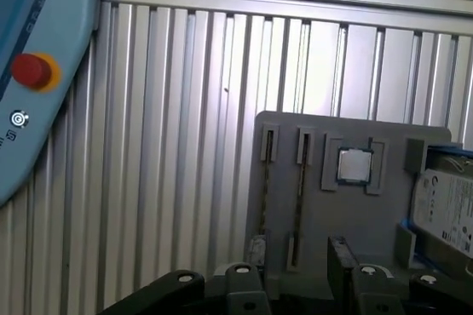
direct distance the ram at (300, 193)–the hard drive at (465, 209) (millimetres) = 151
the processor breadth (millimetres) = 33
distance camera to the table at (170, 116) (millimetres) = 355
